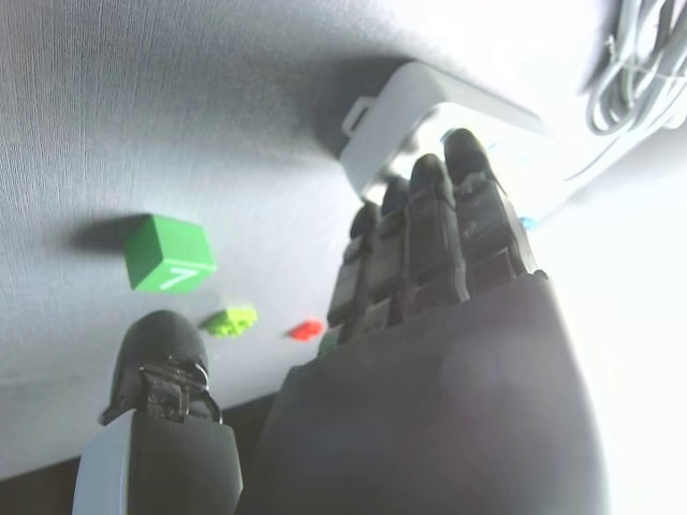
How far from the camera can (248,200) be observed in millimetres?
195

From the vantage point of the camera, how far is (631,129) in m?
0.237

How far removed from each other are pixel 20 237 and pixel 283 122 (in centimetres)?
12.8

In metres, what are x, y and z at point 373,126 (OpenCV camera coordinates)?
(0.005, -0.068, 0.168)

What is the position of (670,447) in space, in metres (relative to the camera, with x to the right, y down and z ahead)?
(0.430, 0.254, 0.475)

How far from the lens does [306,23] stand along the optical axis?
0.126 m

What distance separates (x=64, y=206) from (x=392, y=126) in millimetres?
148

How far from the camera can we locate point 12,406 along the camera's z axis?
0.950ft

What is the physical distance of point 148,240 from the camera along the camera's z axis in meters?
0.171

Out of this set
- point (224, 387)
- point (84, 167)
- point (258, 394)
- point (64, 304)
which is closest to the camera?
point (84, 167)

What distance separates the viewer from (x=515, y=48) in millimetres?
181

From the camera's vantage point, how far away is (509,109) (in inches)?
7.97

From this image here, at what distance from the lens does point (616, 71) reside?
0.214 meters

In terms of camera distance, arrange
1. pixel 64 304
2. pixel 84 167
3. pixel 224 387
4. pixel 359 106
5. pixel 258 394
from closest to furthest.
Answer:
pixel 84 167
pixel 359 106
pixel 64 304
pixel 224 387
pixel 258 394

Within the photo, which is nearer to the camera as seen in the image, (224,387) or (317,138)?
(317,138)

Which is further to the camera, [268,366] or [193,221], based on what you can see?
[268,366]

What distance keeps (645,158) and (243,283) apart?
464 mm

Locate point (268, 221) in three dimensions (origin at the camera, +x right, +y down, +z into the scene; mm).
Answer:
(-60, -29, 220)

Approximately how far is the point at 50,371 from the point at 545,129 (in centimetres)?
40.4

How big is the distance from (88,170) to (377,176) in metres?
0.122

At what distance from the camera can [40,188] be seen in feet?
0.447

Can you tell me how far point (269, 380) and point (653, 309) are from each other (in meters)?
0.597

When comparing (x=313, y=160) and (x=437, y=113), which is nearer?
(x=437, y=113)
